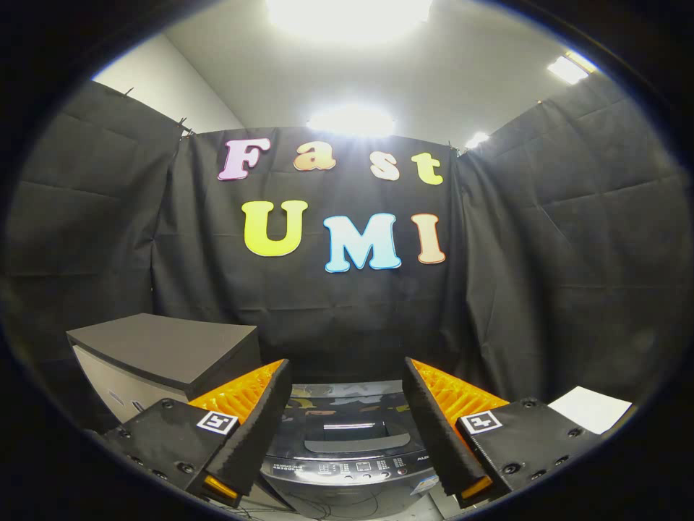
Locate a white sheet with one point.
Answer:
(588,409)

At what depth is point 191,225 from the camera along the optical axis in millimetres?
932

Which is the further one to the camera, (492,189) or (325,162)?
(325,162)

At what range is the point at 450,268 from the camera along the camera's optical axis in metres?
1.097

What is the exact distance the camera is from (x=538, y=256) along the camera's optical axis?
2.274ft

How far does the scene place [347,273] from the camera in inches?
40.66

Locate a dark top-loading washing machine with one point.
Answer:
[346,446]

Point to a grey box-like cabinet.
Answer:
(161, 352)

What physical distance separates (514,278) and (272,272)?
1031 mm

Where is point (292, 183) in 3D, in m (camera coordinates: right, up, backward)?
(-0.275, 0.446, -1.116)

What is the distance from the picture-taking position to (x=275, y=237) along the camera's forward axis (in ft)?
3.401

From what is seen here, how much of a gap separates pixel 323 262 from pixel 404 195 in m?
0.578

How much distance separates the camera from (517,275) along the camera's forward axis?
2.601 feet

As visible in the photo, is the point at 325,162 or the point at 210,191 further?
the point at 325,162

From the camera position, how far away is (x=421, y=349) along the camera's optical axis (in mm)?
1009

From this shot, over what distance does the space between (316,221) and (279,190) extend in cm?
27.5

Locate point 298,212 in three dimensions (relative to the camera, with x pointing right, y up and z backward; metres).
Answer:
(-0.226, 0.261, -1.081)

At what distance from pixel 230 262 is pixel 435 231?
998 millimetres

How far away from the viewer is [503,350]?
730 mm
